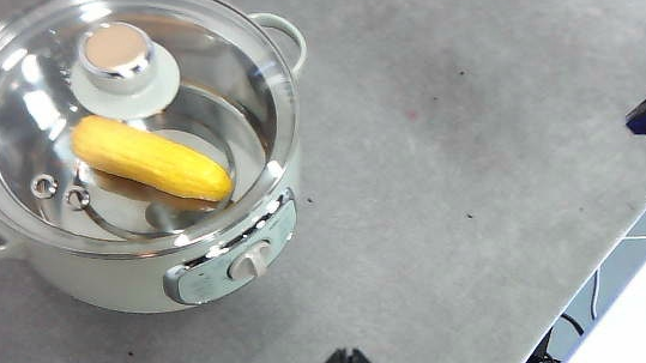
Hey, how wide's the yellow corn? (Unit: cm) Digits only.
4.2

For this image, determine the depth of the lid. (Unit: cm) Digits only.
34.5

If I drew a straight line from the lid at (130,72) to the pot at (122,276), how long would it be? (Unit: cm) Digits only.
13.6

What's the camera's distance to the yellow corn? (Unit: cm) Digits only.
43.4

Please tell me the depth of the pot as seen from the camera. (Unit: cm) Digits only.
38.1

